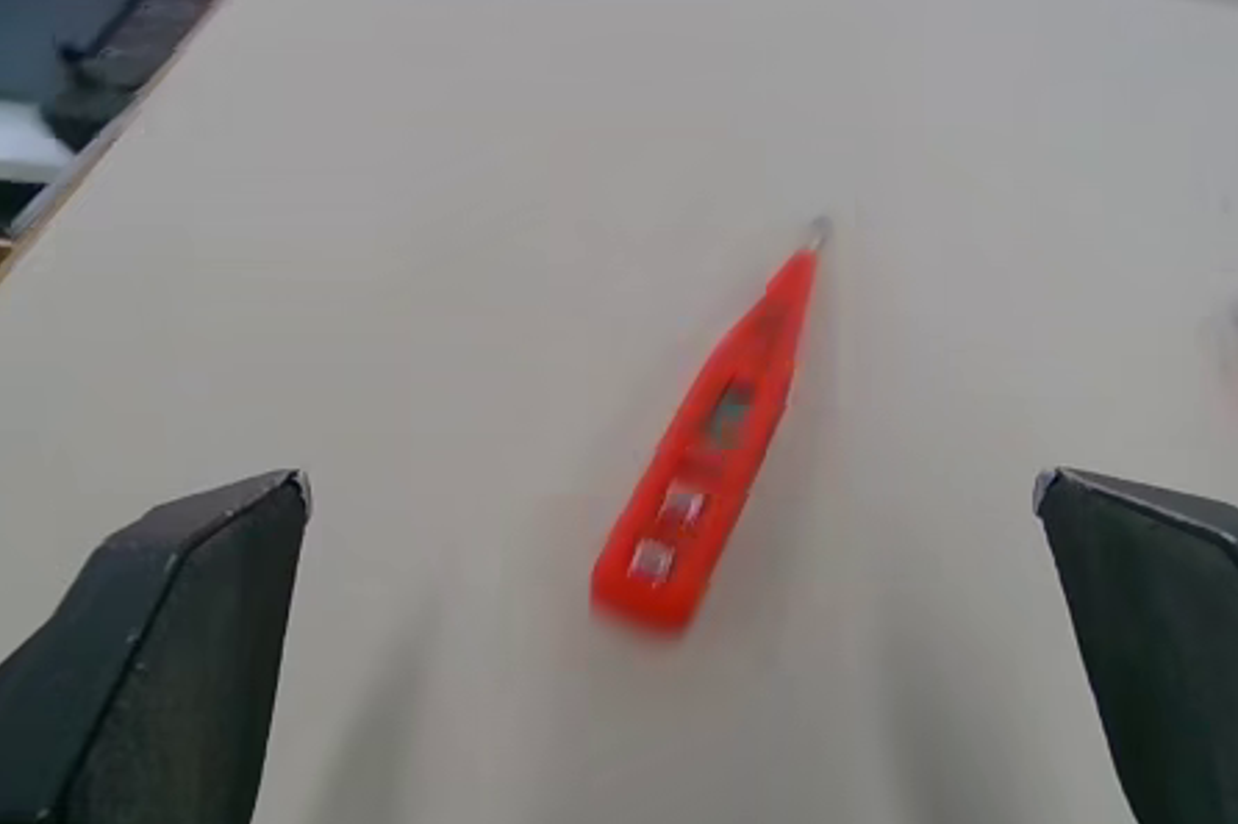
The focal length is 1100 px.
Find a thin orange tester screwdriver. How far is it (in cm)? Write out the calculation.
Position in the image: (664, 545)
Edges: (686, 400), (771, 442)
Apparent size = sqrt((771 - 686)**2 + (442 - 400)**2) = 95 px
Real size ~ 1.6 cm
Distance from the camera = focal length * real size / apparent size = 1100 * 1.6 / 95 = 18.5 cm
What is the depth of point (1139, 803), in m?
0.086
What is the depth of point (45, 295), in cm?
21.0
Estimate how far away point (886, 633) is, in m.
0.170
